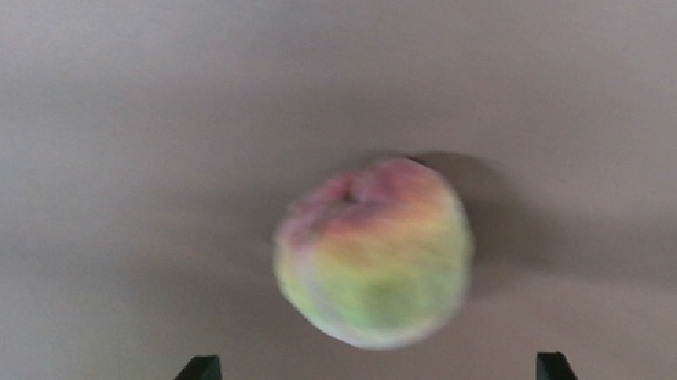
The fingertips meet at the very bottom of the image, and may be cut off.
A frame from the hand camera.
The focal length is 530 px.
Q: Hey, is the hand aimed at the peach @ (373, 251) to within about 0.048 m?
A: yes
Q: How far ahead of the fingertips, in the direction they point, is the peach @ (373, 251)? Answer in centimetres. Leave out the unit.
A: 2.8
